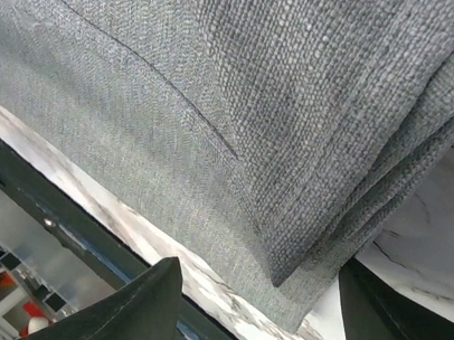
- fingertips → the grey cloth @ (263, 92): 7.2 cm.
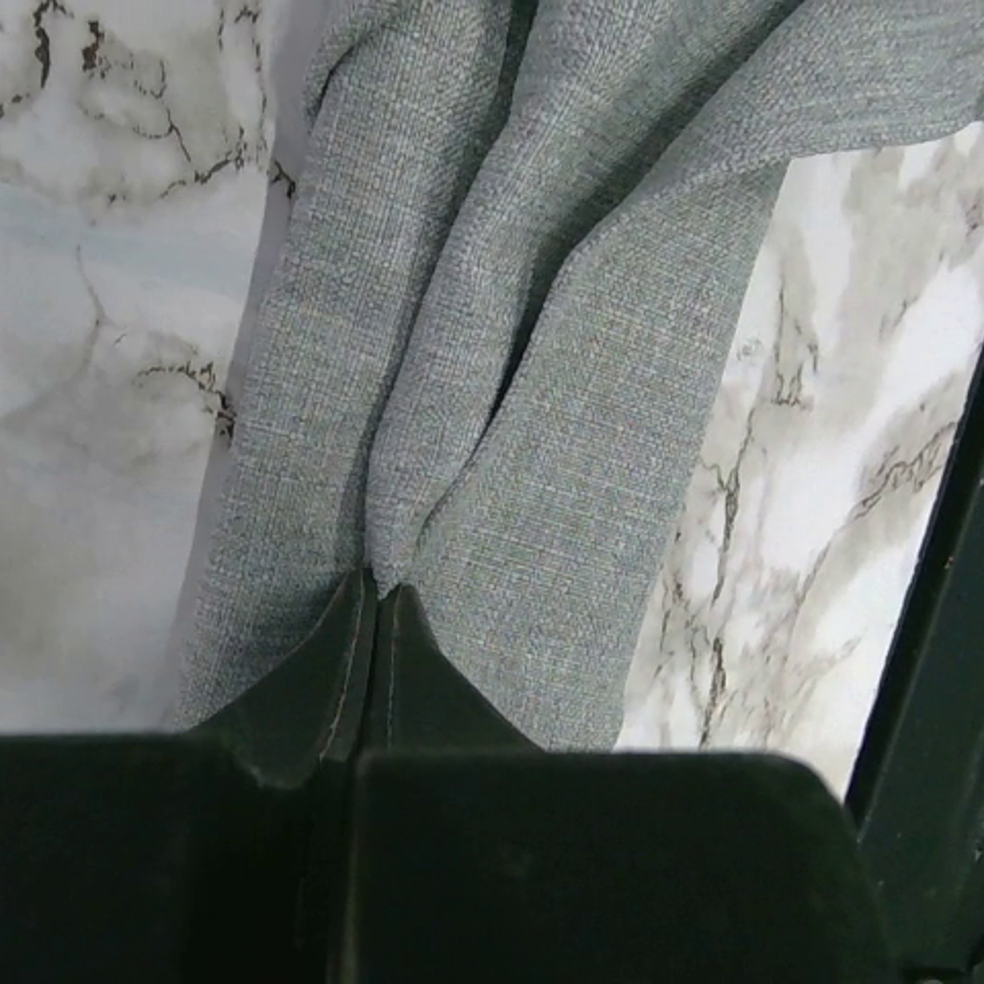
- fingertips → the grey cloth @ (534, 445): 4.0 cm.
